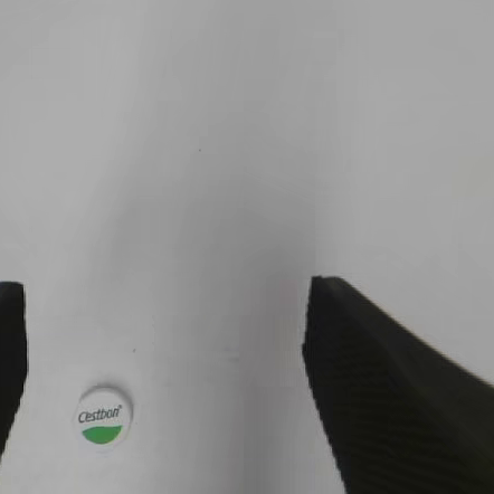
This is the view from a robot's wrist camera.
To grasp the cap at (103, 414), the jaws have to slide left.
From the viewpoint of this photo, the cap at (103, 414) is 30.0 cm away.
